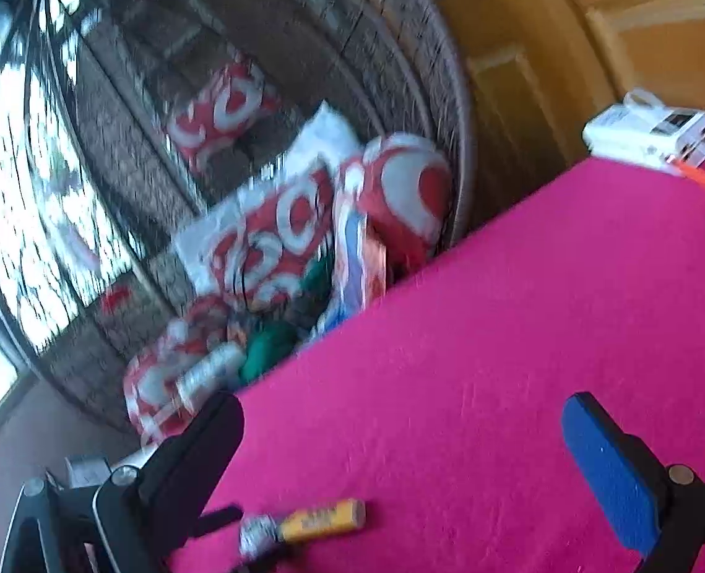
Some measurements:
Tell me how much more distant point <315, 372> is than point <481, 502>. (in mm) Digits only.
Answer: 230
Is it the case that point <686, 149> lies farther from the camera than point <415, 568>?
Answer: Yes
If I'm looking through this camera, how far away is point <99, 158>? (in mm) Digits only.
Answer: 833
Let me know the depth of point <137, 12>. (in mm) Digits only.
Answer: 954
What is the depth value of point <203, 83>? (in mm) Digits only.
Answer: 867
